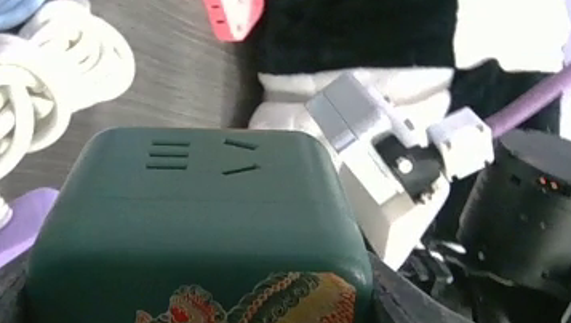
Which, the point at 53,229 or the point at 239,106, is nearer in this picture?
the point at 53,229

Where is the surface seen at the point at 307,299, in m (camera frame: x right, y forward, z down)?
(0.003, 0.108, 0.021)

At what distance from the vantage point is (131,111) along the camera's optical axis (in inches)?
17.26

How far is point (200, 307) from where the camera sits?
10.7 cm

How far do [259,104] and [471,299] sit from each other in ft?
1.062

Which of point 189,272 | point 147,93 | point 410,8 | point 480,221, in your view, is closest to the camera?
point 189,272

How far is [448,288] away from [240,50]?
1.020 feet

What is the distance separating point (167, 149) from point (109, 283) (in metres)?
0.041

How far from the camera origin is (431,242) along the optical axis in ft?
1.086

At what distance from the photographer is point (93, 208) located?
114 millimetres

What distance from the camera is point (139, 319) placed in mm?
107

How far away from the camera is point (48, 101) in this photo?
10.68 inches

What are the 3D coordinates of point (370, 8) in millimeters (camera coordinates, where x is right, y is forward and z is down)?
(63, 540, -116)

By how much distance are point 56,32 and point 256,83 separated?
33.3 cm

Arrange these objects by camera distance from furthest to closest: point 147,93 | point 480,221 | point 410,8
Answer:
point 410,8 → point 147,93 → point 480,221

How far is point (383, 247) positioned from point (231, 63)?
0.990 feet

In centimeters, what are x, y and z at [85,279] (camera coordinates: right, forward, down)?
(-3.1, 10.4, 1.8)

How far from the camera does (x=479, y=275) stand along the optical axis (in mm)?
322

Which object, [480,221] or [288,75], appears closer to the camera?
[480,221]

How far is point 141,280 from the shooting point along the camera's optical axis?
105 millimetres

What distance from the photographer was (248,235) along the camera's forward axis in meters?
0.110

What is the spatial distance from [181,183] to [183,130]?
2.6 centimetres

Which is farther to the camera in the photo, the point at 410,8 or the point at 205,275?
the point at 410,8
